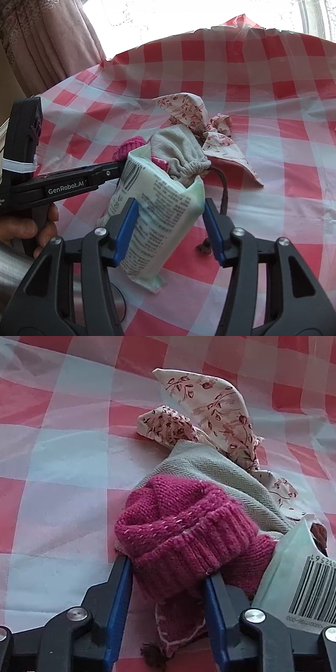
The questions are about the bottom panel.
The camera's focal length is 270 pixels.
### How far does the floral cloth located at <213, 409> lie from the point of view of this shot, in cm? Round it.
Roughly 19 centimeters.

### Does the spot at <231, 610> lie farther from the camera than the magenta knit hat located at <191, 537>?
No.

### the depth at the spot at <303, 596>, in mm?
Roughly 102 millimeters.

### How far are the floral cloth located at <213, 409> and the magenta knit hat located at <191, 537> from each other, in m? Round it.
Roughly 0.12 meters.

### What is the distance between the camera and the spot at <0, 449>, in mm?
Roughly 169 millimeters.

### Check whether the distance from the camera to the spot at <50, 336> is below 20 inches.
Yes.

